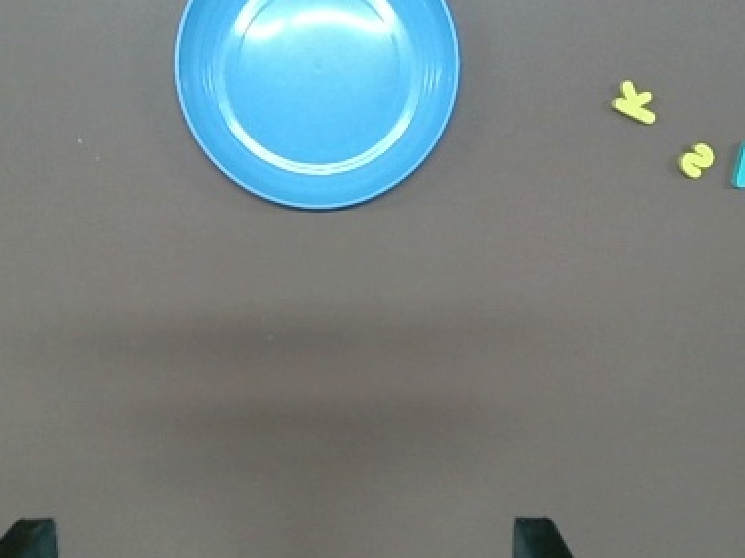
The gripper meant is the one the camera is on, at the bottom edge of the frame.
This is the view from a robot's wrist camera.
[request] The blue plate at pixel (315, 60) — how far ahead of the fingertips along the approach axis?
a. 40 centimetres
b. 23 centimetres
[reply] a
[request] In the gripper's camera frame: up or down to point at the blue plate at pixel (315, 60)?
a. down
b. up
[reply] b
